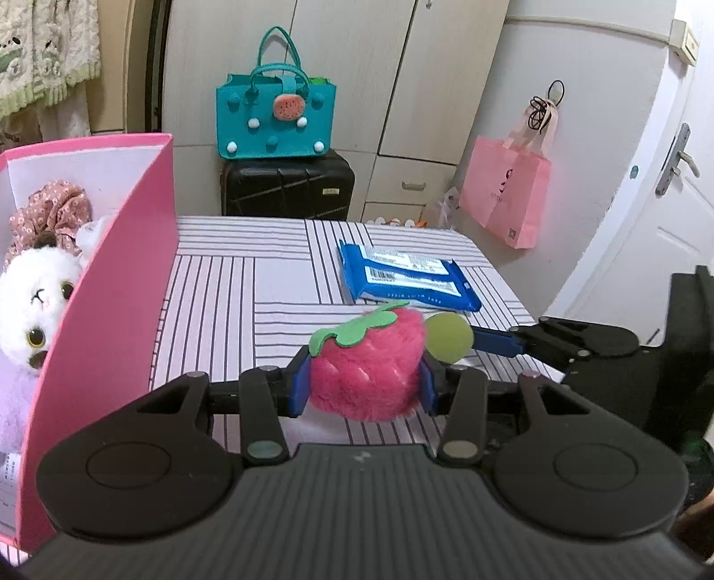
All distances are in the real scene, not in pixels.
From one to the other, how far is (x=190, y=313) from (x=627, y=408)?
0.294 metres

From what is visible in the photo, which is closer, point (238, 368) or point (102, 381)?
point (102, 381)

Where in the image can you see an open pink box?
(103, 286)

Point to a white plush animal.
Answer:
[36,286]

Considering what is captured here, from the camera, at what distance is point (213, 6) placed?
0.607 m

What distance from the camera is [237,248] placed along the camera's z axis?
0.309 metres

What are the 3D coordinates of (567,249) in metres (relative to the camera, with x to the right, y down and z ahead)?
(0.537, -0.068, 0.746)

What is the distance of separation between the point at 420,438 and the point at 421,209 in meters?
1.174

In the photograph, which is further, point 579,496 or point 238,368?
point 238,368

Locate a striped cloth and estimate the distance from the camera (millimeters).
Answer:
(232,286), 269 millimeters

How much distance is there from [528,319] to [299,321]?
0.241m

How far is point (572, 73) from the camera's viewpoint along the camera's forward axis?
661mm

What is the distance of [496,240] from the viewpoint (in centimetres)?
101.7

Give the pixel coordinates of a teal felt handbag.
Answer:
(275,114)

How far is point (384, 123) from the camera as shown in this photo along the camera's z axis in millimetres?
1014

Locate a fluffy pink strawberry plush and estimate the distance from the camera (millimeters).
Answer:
(366, 366), 136 millimeters

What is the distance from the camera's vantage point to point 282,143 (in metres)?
0.790

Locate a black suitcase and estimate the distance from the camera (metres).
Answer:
(288,188), 0.821 metres

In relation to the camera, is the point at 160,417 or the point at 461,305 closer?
the point at 160,417

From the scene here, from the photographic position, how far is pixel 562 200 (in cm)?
75.2

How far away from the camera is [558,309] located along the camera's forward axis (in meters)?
0.820

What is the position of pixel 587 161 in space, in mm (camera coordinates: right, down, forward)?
(570, -287, 662)

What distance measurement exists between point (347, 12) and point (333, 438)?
3.327ft
